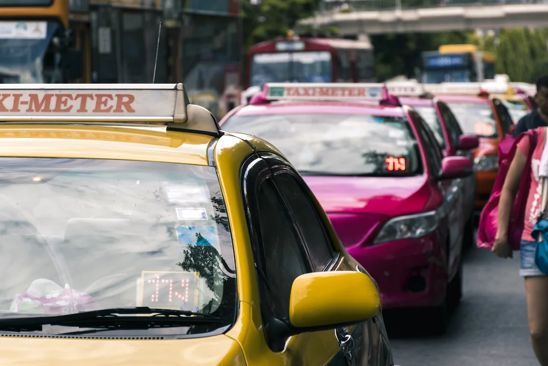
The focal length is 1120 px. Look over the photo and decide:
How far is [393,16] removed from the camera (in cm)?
7156

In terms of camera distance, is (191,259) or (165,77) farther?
(165,77)

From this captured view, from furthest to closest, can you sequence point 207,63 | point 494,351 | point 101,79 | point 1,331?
point 207,63
point 101,79
point 494,351
point 1,331

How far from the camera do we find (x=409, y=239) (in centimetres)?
710

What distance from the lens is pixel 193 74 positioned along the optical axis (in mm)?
20188

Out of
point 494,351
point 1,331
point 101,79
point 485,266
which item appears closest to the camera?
point 1,331

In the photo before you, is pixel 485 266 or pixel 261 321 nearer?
pixel 261 321

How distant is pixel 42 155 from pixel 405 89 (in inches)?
475

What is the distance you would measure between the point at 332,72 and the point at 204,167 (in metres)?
30.9

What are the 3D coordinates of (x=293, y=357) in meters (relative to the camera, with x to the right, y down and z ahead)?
(0.05, 0.44, 2.84)

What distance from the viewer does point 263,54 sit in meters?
33.7

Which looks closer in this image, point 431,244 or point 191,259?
point 191,259

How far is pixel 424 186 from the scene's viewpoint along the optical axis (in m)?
7.56

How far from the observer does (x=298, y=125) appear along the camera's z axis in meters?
8.09

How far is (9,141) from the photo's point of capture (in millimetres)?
3195

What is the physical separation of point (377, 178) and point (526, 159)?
218 cm

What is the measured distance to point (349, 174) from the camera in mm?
7641

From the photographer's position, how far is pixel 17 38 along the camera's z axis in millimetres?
13781

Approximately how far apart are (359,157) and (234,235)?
16.4 feet

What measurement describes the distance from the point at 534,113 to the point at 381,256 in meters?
2.73

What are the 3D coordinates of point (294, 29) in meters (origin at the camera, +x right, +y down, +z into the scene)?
(1.04, -7.93, 58.00)

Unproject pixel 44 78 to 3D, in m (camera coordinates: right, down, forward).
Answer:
(-2.86, -1.30, 13.99)

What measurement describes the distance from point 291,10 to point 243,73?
6729 mm
